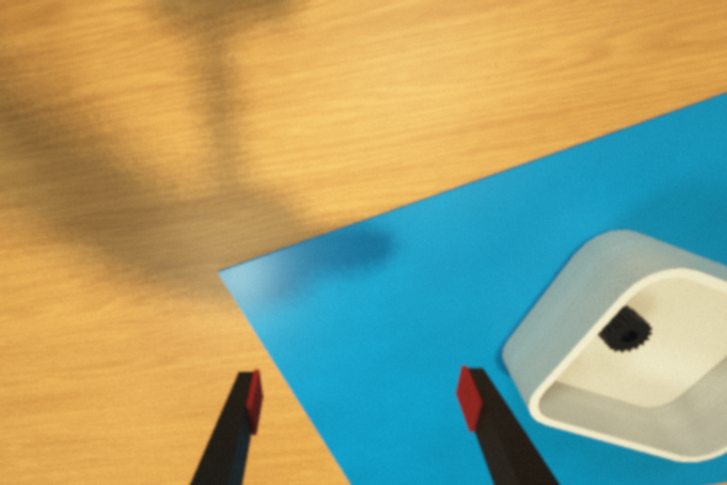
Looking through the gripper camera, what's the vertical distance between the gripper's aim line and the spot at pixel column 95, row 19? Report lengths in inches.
up: 4.5
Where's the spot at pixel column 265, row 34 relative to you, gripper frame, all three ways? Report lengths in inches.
left: 1.6, then up: 4.3, then forward: 4.5
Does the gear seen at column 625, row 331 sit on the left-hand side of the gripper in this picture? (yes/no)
no
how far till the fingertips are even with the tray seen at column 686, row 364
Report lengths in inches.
3.9
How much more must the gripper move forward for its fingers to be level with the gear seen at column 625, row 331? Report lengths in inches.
3.4
